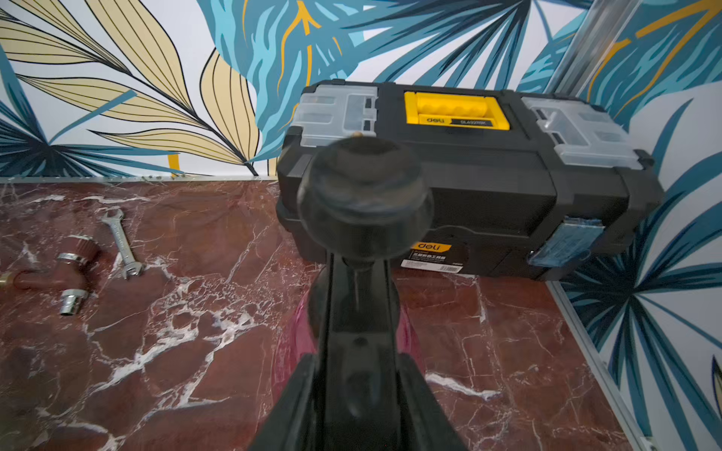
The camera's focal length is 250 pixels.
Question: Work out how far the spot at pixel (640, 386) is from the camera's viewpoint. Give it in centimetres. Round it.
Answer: Roughly 32 centimetres.

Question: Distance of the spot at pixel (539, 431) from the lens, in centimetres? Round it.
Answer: The spot at pixel (539, 431) sits about 28 centimetres away.

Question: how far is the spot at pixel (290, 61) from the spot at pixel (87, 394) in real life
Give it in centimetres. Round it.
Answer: They're about 47 centimetres apart.

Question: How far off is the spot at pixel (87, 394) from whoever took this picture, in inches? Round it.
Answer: It's about 11 inches away.

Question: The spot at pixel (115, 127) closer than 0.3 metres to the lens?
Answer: no

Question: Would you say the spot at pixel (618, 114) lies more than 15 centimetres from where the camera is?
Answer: yes

